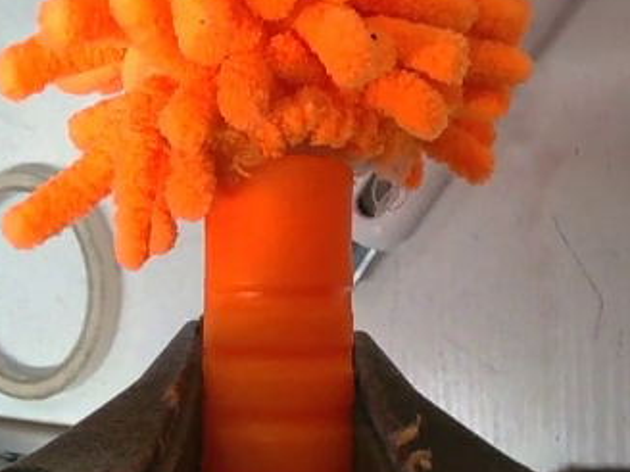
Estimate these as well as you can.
Point (596, 296) appears at a camera distance of 0.218 m.
Point (411, 344) appears at a camera distance of 0.242 m.
Point (25, 419) appears at a camera distance of 0.318 m.
